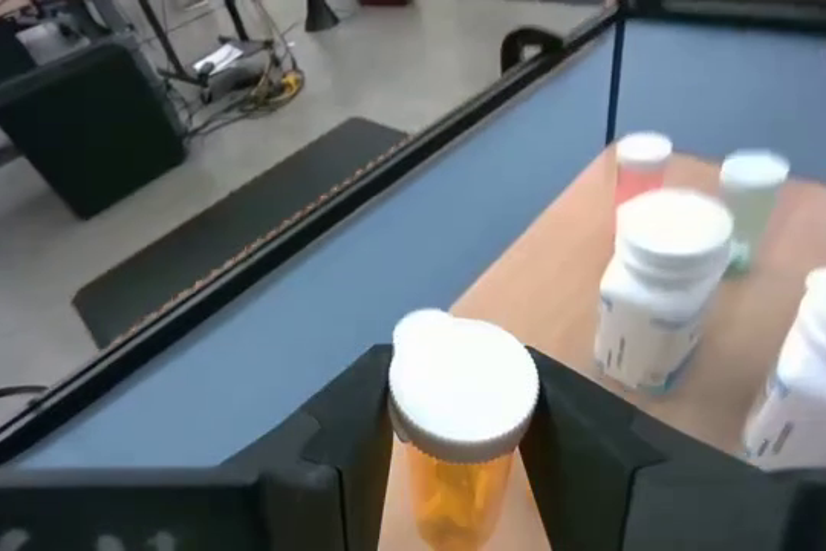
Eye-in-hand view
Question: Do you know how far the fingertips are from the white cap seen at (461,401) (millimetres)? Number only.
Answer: 27

